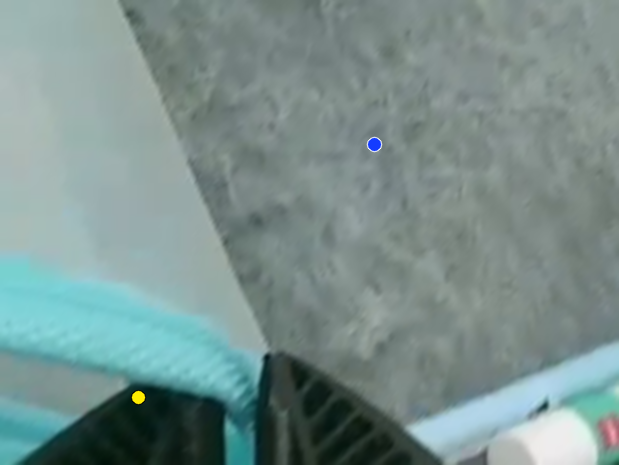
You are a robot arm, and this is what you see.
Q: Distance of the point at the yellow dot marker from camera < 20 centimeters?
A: yes
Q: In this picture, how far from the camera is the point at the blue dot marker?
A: 27.7 centimeters
